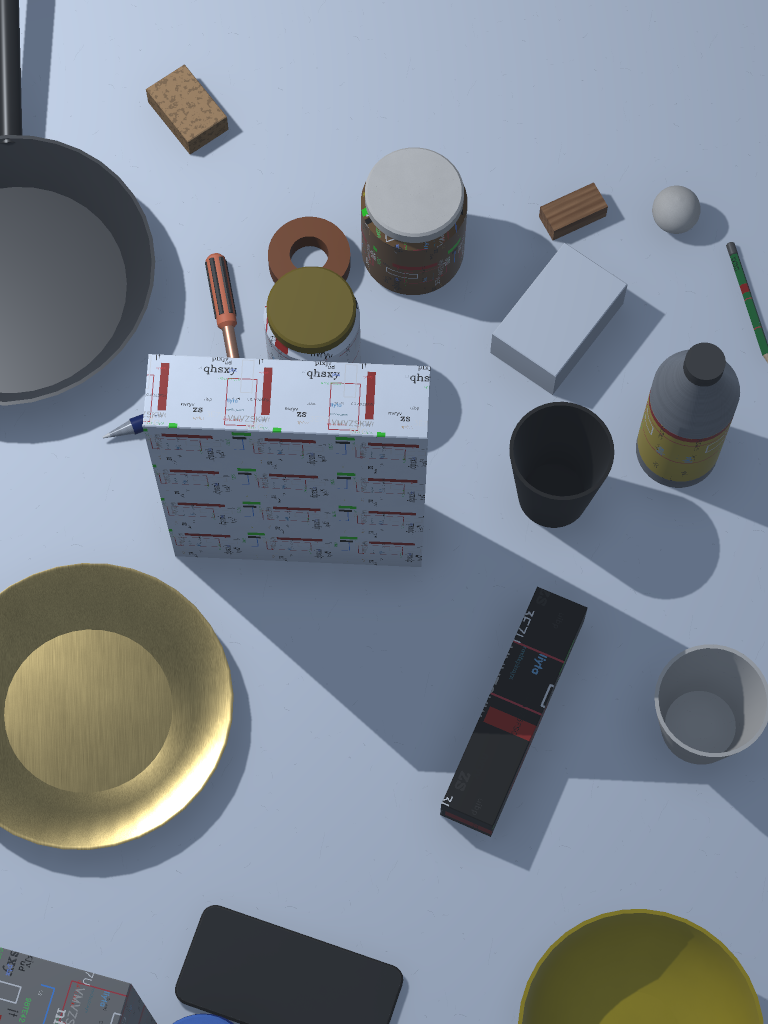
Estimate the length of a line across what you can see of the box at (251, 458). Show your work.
True size ≈ 19.5 cm
Edges: (150, 454), (426, 466)
Apparent size = sqrt((426 - 150)^2 + (466 - 454)^2) = 276 px
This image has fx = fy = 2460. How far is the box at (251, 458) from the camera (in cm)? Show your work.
Distance from the camera = focal length * true size / apparent size = 2460 * 19.5 / 276 = 173.8 cm
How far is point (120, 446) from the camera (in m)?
1.985
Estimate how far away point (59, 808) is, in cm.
187.8
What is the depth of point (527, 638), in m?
1.892
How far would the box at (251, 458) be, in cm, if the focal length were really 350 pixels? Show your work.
Distance from the camera = focal length * true size / apparent size = 350 * 19.5 / 276 = 24.7 cm
